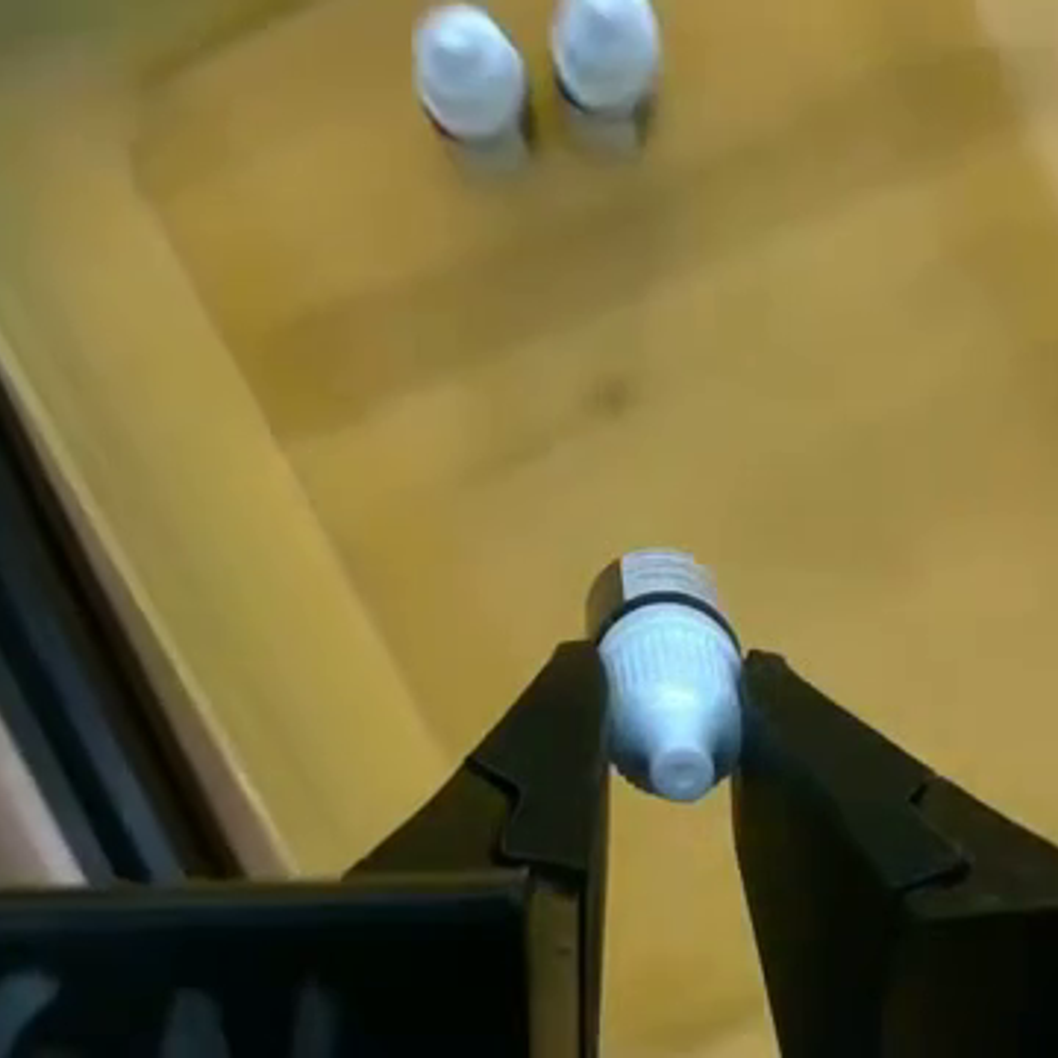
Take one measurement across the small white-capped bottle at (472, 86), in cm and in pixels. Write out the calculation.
Physical size ≈ 1.8 cm
Opposite edges: (419, 92), (524, 82)
Size in the image = √((524 − 419)² + (92 − 82)²) = 105 px
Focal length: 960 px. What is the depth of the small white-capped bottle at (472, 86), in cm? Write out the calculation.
Depth = focal length × physical size ÷ size in the image = 960 × 1.8 ÷ 105 = 16.5 cm
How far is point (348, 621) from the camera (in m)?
0.202
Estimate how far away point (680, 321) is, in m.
0.195
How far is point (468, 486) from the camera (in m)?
0.199
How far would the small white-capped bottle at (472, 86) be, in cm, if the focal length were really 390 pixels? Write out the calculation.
Depth = focal length × physical size ÷ size in the image = 390 × 1.8 ÷ 105 = 6.7 cm
